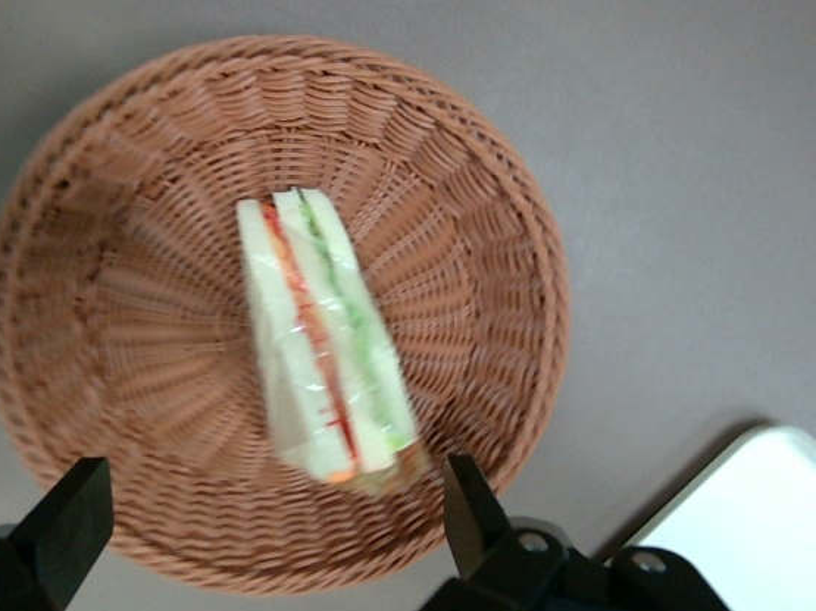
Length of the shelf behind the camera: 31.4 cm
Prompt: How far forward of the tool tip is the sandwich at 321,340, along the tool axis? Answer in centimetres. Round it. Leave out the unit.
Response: 9

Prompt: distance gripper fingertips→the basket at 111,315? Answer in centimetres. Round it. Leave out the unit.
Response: 19

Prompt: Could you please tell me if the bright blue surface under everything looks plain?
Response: It does look plain, but it's grey, not blue.

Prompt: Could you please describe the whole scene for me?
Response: A sandwich in clear wrapping lies in a round, reddish-brown wicker basket on a plain grey surface. Two black gripper fingers reach in from the bottom edge, and part of a white object with a rounded corner is visible at the lower right.

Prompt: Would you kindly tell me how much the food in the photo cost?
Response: I'm sorry, but I can't tell its price from the photo.

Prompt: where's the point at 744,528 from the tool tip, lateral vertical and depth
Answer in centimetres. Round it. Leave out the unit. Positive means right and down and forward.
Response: 29, 16, 21

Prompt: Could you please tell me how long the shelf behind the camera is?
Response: The shelf behind the camera is 31.4 cm long.

